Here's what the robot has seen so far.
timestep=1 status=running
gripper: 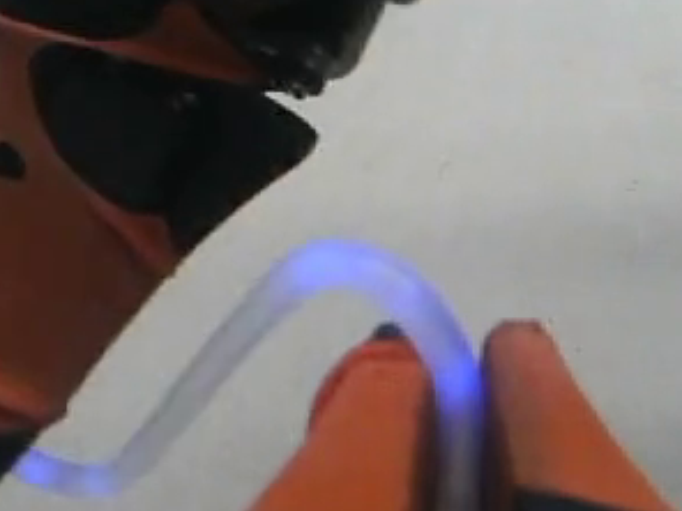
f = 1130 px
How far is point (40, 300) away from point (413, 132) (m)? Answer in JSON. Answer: {"value_m": 0.401}
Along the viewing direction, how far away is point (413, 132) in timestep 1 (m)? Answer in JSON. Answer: {"value_m": 0.609}
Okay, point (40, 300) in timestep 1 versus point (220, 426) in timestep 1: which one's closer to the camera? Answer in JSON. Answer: {"value": "point (40, 300) in timestep 1"}
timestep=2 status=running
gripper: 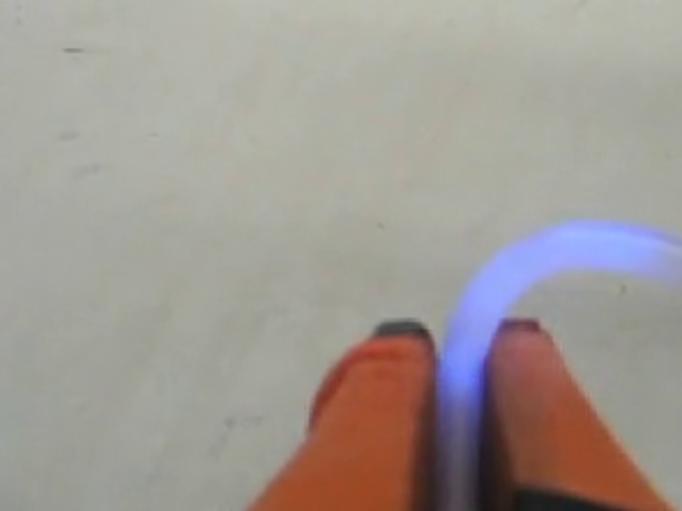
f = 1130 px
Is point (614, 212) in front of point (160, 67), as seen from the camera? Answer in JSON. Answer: {"value": true}
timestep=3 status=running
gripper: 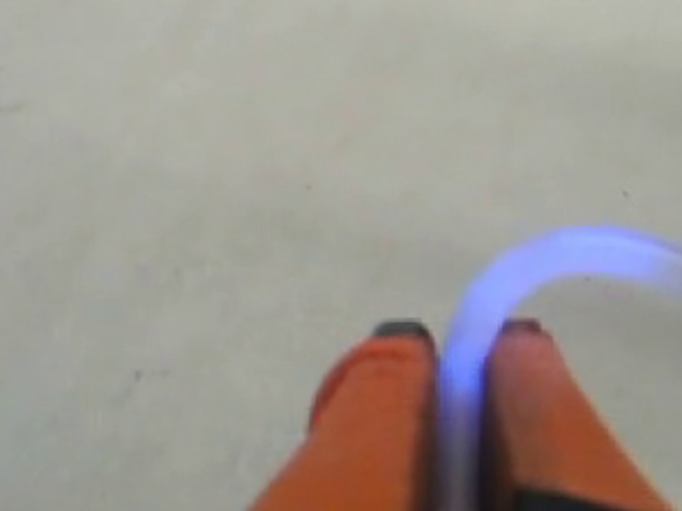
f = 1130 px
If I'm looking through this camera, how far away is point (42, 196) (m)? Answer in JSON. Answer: {"value_m": 0.478}
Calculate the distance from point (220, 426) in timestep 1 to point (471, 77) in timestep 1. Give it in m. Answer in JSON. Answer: {"value_m": 0.245}
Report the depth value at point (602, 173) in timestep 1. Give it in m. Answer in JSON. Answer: {"value_m": 0.549}
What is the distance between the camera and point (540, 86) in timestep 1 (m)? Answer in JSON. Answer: {"value_m": 0.608}
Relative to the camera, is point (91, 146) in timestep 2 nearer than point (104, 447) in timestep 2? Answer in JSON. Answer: {"value": false}
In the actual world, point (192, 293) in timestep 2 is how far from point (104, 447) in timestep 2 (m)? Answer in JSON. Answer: {"value_m": 0.069}
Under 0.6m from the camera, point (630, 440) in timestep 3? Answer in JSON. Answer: {"value": true}
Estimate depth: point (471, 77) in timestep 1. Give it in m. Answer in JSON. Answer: {"value_m": 0.629}
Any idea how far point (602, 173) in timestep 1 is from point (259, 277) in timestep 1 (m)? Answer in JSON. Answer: {"value_m": 0.175}
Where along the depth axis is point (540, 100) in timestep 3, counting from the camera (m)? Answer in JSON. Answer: {"value_m": 0.496}
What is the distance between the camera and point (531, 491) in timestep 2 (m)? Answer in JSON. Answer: {"value_m": 0.084}
